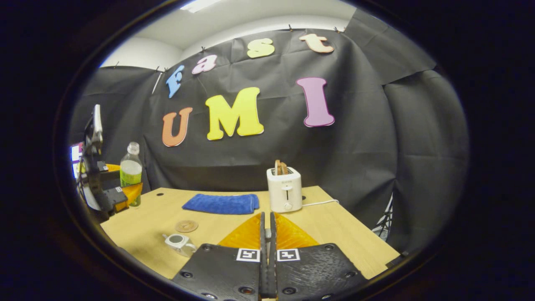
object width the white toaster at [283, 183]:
11.1 cm
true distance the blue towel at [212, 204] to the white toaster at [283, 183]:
36.1 cm
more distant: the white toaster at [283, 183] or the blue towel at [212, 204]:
The blue towel
